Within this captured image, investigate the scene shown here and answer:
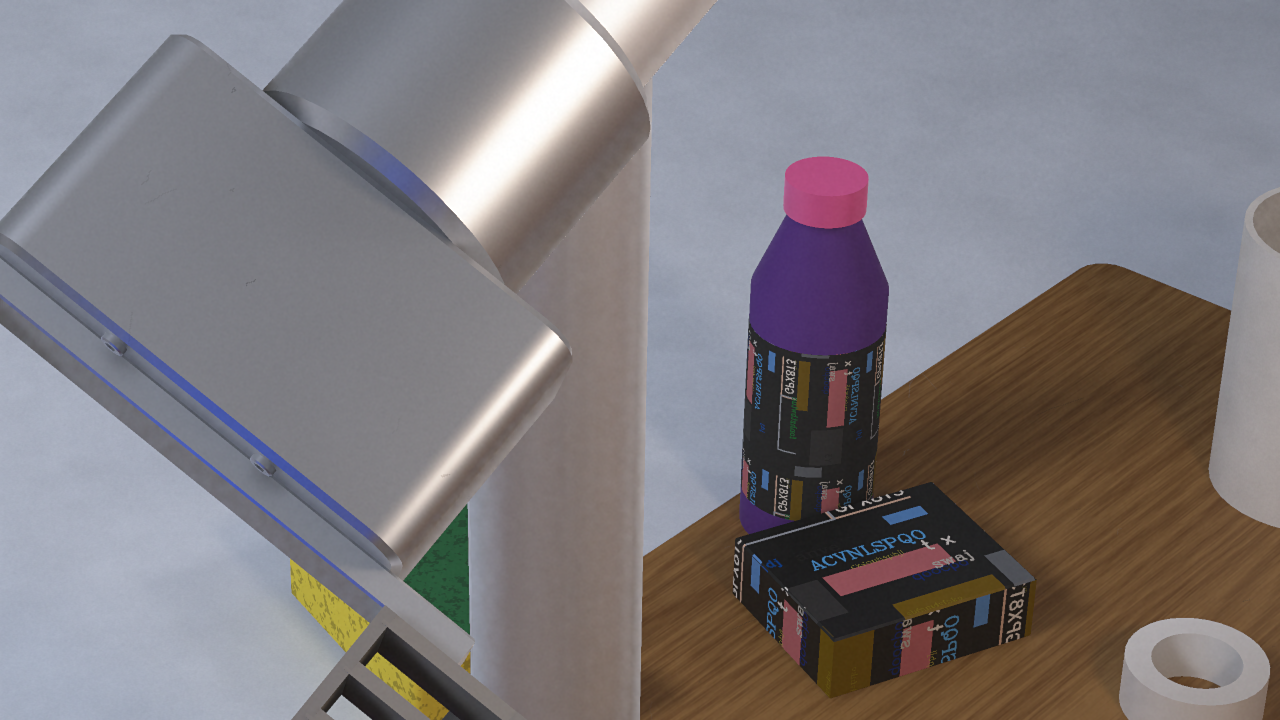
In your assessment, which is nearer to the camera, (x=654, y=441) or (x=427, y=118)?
(x=427, y=118)

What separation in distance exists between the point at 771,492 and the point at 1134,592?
0.457ft

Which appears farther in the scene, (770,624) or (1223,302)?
(1223,302)

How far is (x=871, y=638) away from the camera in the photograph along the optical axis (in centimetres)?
109.2

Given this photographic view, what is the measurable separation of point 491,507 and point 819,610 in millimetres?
306

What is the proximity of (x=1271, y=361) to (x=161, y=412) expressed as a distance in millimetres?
690

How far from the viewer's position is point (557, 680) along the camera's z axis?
836 millimetres

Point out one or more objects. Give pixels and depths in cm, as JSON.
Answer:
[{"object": "box", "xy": [882, 588], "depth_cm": 111.0}]

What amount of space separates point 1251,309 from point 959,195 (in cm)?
27.1

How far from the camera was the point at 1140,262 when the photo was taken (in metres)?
1.369

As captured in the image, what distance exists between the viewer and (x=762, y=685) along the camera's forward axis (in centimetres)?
110.3

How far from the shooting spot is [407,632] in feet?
1.798

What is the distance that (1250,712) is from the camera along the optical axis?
1078 millimetres

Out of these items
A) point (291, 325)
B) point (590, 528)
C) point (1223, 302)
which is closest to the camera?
point (291, 325)

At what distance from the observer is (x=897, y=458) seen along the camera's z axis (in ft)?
4.035

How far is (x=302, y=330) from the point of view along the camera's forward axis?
1.806 feet

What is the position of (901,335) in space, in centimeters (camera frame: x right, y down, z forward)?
(11.0, -1.0, 131.2)

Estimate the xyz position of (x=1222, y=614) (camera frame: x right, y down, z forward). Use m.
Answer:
(0.214, 0.093, 1.146)
